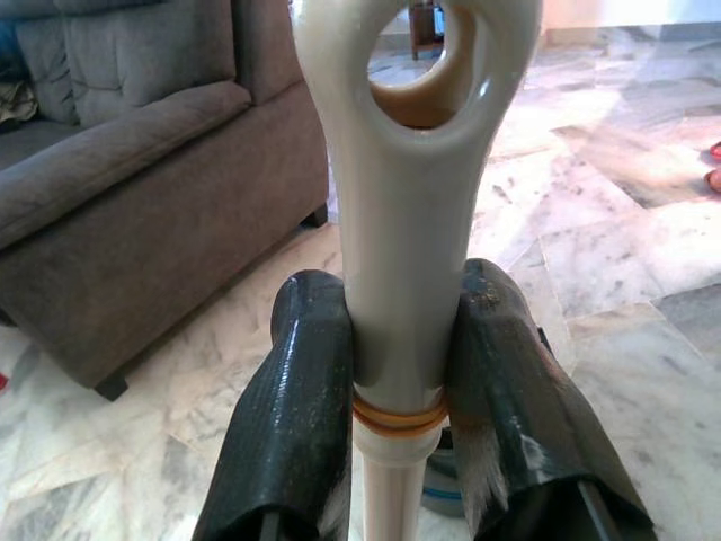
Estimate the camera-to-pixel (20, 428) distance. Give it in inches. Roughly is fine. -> 43 inches.
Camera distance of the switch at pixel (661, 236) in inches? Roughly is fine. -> No switch visible.
